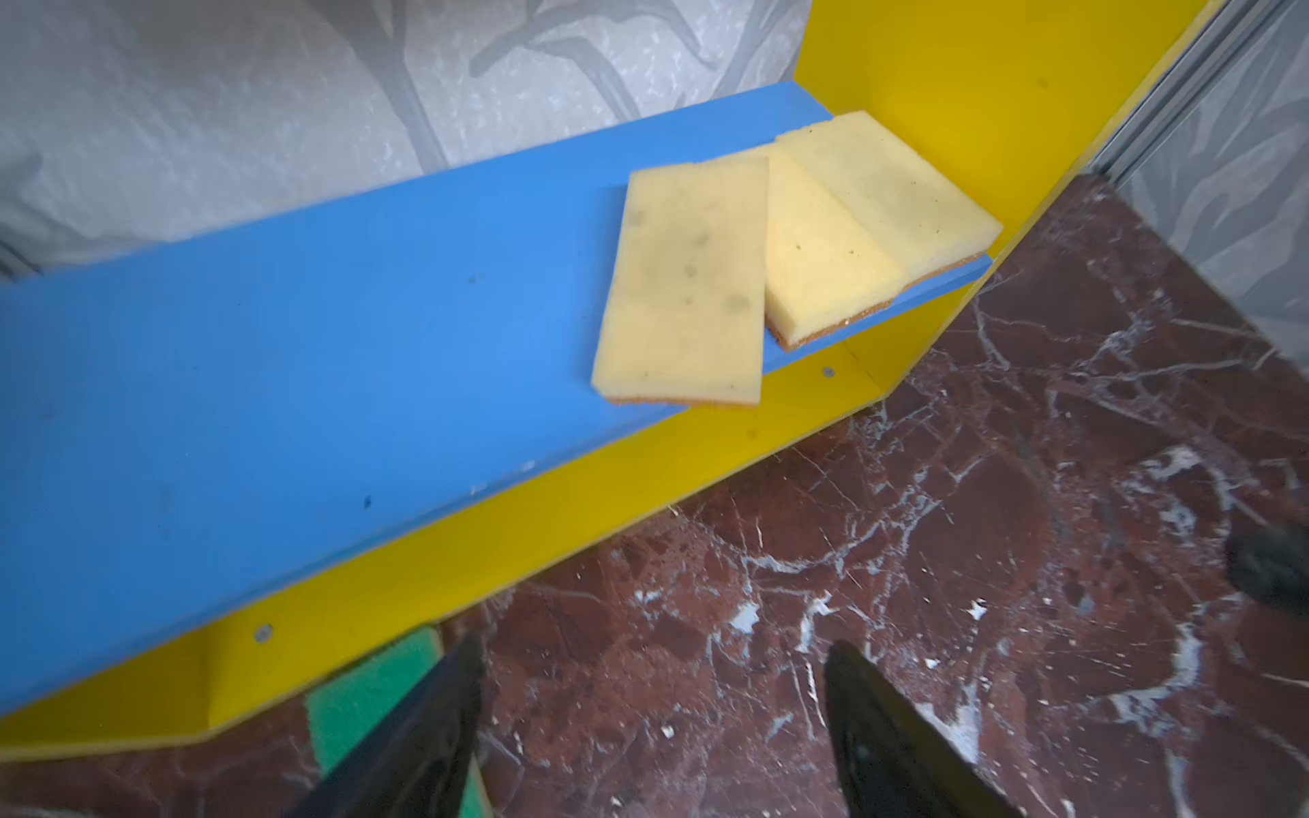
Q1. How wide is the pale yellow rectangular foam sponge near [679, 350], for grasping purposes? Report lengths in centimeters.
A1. Maybe 6.8 cm.

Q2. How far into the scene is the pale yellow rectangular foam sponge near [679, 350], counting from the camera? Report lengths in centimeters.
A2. Estimated at 19.3 cm.

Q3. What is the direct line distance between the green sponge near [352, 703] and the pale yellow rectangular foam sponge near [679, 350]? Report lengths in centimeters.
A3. My estimate is 25.9 cm.

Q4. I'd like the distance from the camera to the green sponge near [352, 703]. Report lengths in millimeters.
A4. It's roughly 256 mm from the lens.

